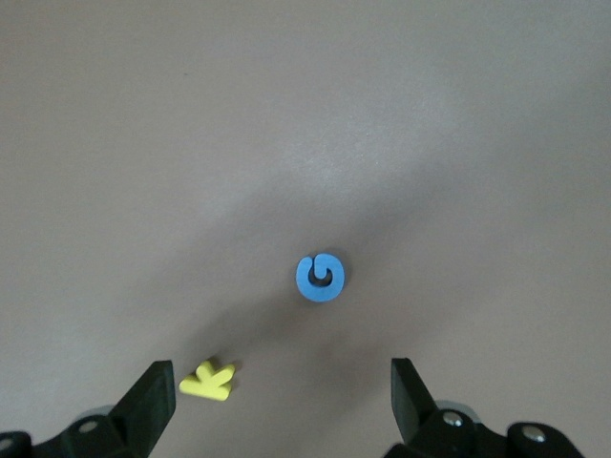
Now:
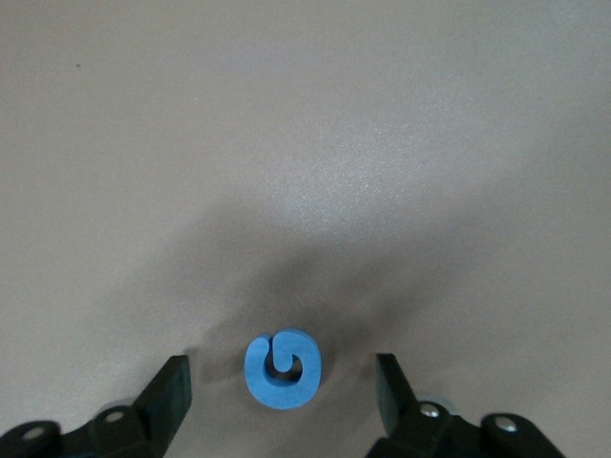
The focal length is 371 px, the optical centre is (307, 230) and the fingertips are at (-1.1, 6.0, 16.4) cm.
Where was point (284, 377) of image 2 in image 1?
[320, 282]
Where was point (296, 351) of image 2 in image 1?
[329, 266]
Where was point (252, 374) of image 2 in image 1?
[301, 280]
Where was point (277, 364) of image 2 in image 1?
[317, 274]
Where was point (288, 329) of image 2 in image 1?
[324, 253]
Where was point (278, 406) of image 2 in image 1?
[317, 300]
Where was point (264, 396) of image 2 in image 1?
[308, 293]
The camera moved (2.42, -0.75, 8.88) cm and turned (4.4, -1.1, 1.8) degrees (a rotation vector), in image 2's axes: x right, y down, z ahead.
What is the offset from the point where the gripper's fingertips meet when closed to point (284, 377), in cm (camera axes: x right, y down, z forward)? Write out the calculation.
In image 1: (320, 282)
Lens distortion: small
Without the rotation = (320, 282) rotated by (-4.4, 1.1, -1.8) degrees = (329, 311)
Shift in y = 311 - 377 = -66 px
Pixels from centre = 311 - 230 = 81 px
Depth = (focal length * move down - pixels from centre * move ahead) / shift = (371 * (-0.75) - 81 * 8.88) / (-66) = (-278.25 - 719.28) / (-66) = -997.53 / (-66) = 15.1 cm
Right of the camera = (x - centre x) * depth / focal length = (284 - 307) * 15.1 / 371 = -0.9 cm
Down from the camera = (y - centre y) * depth / focal length = (377 - 230) * 15.1 / 371 = 6.0 cm
Offset = (right, down, depth) - fingertips = (-0.9, 6.0, 15.1) - (-1.1, 6.0, 16.4) = (0.2, 0.0, -1.3) cm
Between the fingers? yes
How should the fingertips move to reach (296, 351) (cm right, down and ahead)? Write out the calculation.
In image 1: (329, 266)
Lens distortion: small
Without the rotation = (329, 266) rotated by (-4.4, 1.1, -1.8) degrees = (338, 294)
Shift in y = 294 - 351 = -57 px
Pixels from centre = 294 - 230 = 64 px
Depth = (focal length * move down - pixels from centre * move ahead) / shift = (371 * (-0.75) - 64 * 8.88) / (-57) = (-278.25 - 568.32) / (-57) = -846.57 / (-57) = 14.9 cm
Right of the camera = (x - centre x) * depth / focal length = (296 - 307) * 14.9 / 371 = -0.4 cm
Down from the camera = (y - centre y) * depth / focal length = (351 - 230) * 14.9 / 371 = 4.9 cm
Offset = (right, down, depth) - fingertips = (-0.4, 4.9, 14.9) - (-1.1, 6.0, 16.4) = (0.7, -1.1, -1.5) cm
Between the fingers? maybe
